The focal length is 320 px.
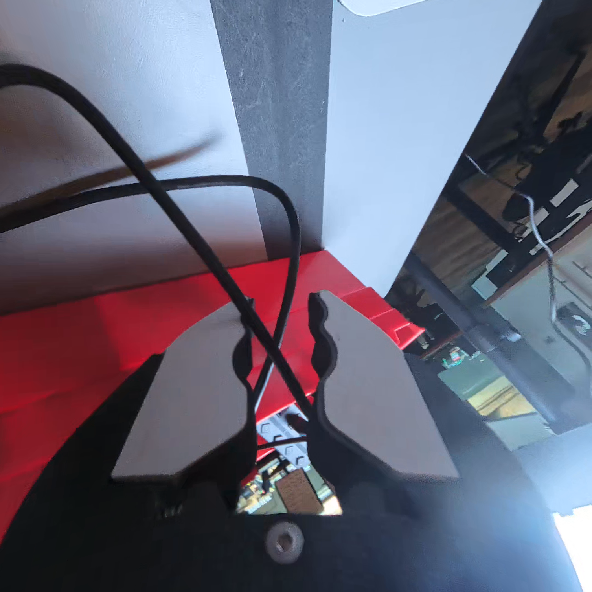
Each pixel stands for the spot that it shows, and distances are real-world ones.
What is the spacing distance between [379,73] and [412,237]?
23.1cm

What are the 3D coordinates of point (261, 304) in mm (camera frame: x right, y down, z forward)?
(-22, 7, 197)

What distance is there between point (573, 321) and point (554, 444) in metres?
5.698

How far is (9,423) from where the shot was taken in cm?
10.9

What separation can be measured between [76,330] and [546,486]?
521mm

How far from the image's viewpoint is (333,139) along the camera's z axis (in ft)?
0.600

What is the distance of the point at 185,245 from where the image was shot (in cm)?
17.7

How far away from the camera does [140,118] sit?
0.388ft

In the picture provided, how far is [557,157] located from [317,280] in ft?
6.461

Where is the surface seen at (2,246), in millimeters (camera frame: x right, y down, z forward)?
(-114, -19, 121)

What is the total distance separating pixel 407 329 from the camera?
9.28 inches

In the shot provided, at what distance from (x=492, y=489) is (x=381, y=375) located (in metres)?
0.034

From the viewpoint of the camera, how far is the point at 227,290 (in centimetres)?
10.7

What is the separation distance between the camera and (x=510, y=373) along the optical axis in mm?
422

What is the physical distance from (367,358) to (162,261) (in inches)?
5.25

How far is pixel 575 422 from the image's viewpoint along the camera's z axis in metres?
0.393

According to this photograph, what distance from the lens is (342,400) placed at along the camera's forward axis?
0.255 feet

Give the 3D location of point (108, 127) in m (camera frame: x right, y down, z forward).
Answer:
(-0.059, -0.052, 0.101)
